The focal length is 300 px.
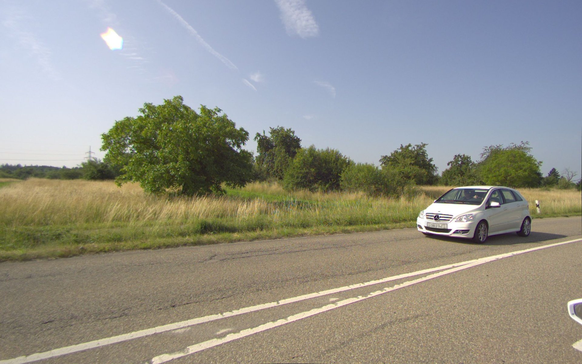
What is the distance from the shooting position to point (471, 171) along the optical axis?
64905 mm

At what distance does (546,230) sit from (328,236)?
26.6 feet

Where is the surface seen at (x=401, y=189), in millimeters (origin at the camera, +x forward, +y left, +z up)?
(29986, -10905, -538)

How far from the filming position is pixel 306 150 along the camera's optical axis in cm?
3615

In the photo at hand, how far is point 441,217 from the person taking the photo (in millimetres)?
9470

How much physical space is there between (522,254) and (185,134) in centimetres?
1799

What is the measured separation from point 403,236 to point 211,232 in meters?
5.58

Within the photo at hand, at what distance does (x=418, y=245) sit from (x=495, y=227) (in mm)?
3285

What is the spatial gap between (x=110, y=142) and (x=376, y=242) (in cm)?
1854

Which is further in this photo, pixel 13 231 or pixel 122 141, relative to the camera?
pixel 122 141

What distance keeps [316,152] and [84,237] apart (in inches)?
1162

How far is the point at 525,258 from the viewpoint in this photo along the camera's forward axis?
20.4 ft

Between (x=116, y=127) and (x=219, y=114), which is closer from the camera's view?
(x=116, y=127)

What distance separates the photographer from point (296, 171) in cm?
3722

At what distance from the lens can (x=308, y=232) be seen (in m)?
8.94

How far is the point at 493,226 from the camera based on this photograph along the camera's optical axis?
28.8ft

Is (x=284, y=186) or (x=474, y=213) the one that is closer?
(x=474, y=213)

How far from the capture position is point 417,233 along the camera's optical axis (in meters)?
9.42

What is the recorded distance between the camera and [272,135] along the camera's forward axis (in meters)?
55.6

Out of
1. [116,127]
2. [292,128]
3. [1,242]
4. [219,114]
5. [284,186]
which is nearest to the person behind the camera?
[1,242]

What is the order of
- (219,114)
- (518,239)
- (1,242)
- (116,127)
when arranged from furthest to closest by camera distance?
(219,114)
(116,127)
(518,239)
(1,242)

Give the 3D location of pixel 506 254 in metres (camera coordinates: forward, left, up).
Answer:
(6.62, -4.74, -1.49)

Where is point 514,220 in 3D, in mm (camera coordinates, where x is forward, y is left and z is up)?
(9570, -7110, -1114)
